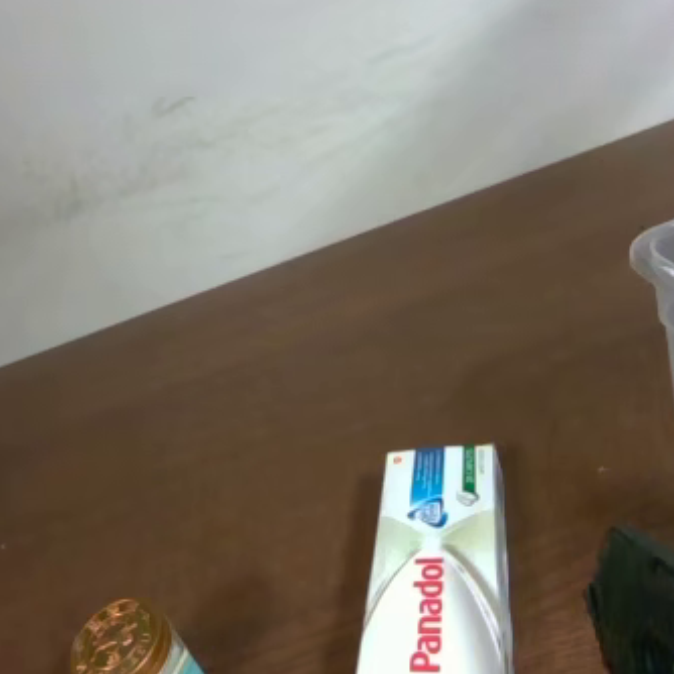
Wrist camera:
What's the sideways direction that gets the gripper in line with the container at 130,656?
left
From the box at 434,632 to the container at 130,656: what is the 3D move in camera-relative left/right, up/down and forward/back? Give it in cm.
left by 10.8 cm, down by 0.7 cm, back by 0.4 cm
